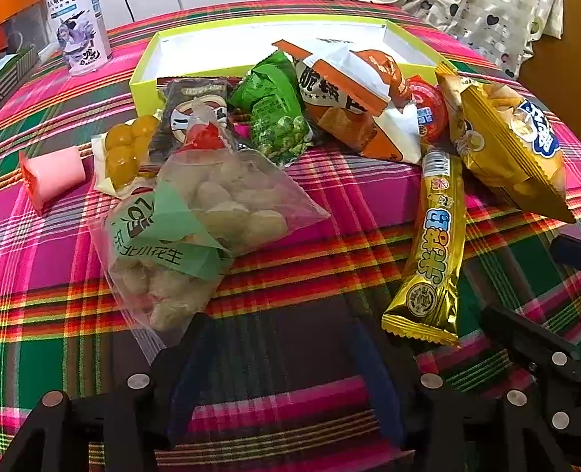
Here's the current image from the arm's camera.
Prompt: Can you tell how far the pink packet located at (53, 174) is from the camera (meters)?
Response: 0.147 meters

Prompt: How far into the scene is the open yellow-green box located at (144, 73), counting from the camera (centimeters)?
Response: 21.6 centimeters

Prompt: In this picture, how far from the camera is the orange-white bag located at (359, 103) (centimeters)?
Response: 13.3 centimeters

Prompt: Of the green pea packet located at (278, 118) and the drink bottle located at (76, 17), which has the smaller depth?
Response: the green pea packet

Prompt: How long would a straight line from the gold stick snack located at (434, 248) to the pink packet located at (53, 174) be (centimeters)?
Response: 21.6 centimeters

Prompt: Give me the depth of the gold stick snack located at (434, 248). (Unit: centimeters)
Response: 12.4 centimeters

